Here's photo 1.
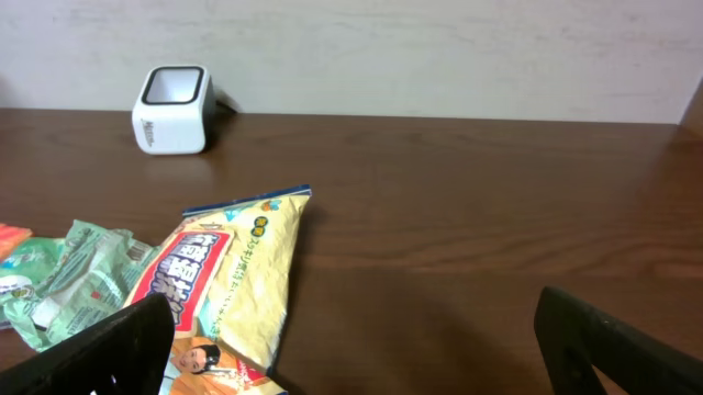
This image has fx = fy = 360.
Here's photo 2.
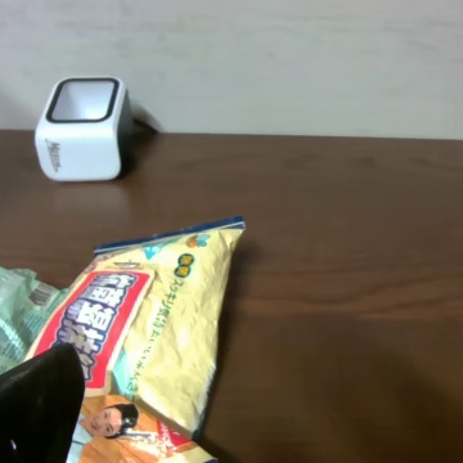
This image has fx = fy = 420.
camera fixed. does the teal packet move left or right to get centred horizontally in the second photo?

Right.

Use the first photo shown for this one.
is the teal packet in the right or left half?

Left.

